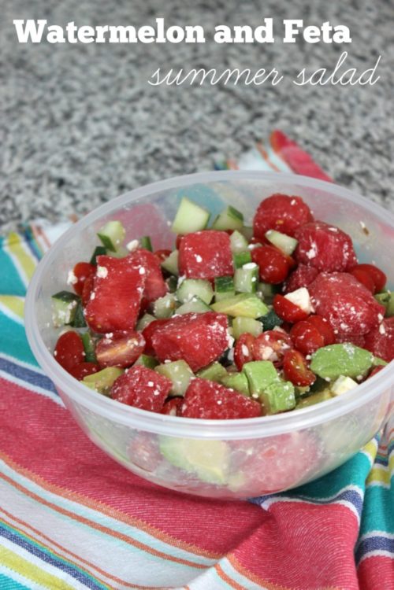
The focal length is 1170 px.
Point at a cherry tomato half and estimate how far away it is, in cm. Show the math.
Pixel: (120, 349)
Endpoints: (96, 356), (144, 341)
Apparent size = √((144 - 96)² + (356 - 341)²) = 50 px
Real size ≈ 2.7 cm
Distance = focal length · real size / apparent size = 1170 · 2.7 / 50 = 63.2 cm
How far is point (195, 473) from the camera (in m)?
0.584
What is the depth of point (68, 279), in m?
0.687
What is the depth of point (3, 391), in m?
0.700
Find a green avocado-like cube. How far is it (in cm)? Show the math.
Pixel: (260, 375)
Endpoints: (252, 396), (265, 360)
Apparent size = √((265 - 252)² + (396 - 360)²) = 38 px
Real size ≈ 1.9 cm
Distance = focal length · real size / apparent size = 1170 · 1.9 / 38 = 58.5 cm
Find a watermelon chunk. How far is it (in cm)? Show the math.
Pixel: (217, 402)
Endpoints: (184, 397), (261, 409)
Apparent size = √((261 - 184)² + (409 - 397)²) = 78 px
Real size ≈ 3.8 cm
Distance = focal length · real size / apparent size = 1170 · 3.8 / 78 = 57.0 cm
